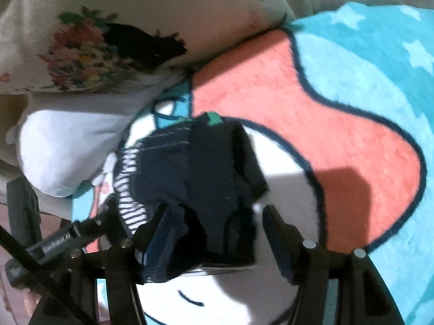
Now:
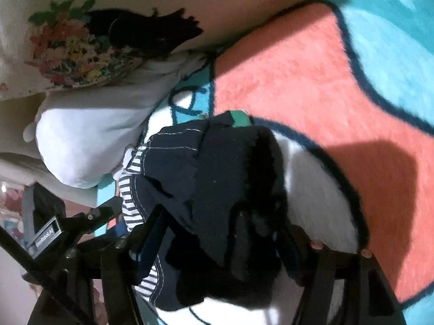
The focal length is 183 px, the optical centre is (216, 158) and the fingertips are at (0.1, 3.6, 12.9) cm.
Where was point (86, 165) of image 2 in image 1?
[69, 168]
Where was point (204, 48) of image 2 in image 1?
[183, 65]
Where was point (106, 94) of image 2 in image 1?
[96, 100]
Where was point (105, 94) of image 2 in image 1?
[94, 100]
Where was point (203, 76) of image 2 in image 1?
[182, 88]
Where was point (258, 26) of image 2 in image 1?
[228, 49]
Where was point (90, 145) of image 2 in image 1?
[76, 147]
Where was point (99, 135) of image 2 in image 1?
[85, 138]
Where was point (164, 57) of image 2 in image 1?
[151, 70]
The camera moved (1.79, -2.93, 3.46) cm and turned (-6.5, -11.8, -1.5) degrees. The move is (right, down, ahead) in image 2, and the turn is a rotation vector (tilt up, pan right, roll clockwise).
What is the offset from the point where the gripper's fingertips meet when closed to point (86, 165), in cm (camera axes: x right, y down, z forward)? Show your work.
In image 1: (69, 168)
Lens distortion: too large to triangulate
Estimated depth ≈ 24.0 cm
Right of the camera ≈ -20.9 cm
Down from the camera ≈ 1.0 cm
Offset = (right, down, depth) − fingertips = (-20.9, 1.0, 24.0) − (0.1, 3.6, 12.9) = (-21.0, -2.6, 11.1) cm
Would closing now pinch that exact spot? no
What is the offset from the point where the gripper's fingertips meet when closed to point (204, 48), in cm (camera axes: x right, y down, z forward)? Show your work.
In image 1: (183, 65)
Lens distortion: too large to triangulate
Estimated depth ≈ 17.1 cm
Right of the camera ≈ -1.3 cm
Down from the camera ≈ -12.0 cm
Offset = (right, down, depth) − fingertips = (-1.3, -12.0, 17.1) − (0.1, 3.6, 12.9) = (-1.4, -15.6, 4.2) cm
Would closing now pinch that exact spot? no
